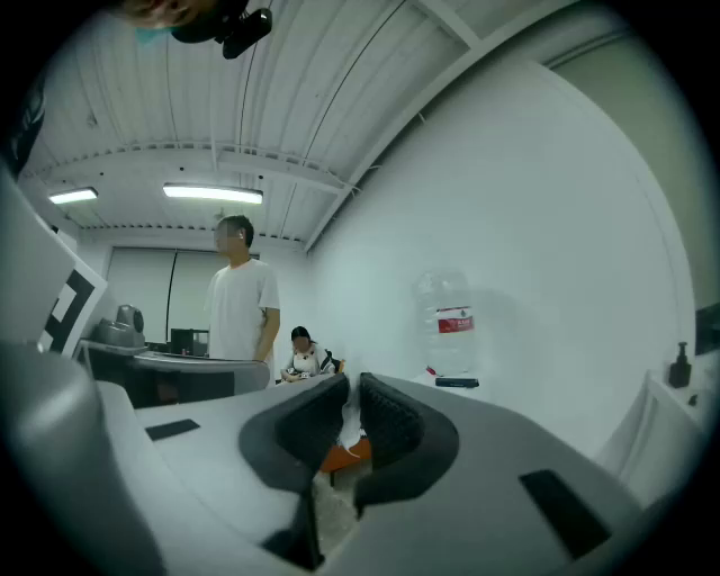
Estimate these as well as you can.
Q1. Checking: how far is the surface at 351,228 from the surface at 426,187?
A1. 112 centimetres or so.

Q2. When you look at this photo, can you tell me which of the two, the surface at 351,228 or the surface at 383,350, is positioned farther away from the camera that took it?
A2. That would be the surface at 351,228.

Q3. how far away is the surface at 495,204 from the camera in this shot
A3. 68 centimetres, roughly.

